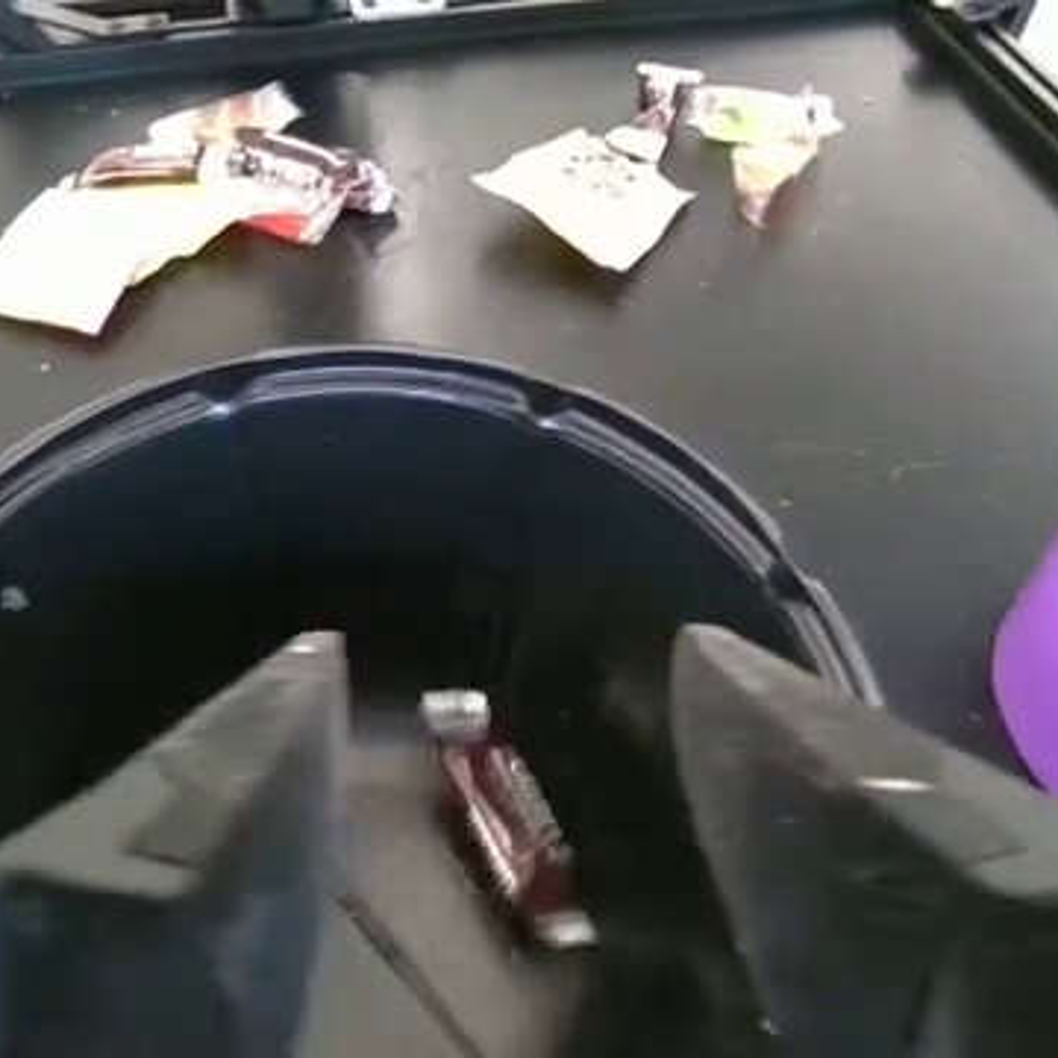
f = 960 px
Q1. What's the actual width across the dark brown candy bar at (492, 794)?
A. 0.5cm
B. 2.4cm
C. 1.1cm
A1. B. 2.4cm

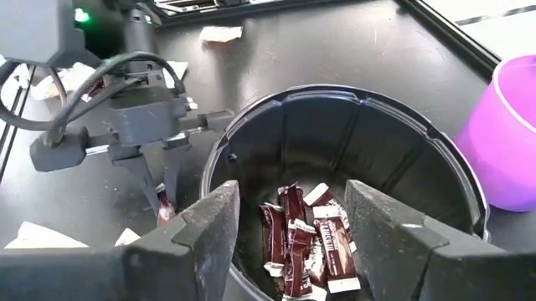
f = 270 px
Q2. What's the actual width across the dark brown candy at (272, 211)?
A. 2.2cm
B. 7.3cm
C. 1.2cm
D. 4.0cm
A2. A. 2.2cm

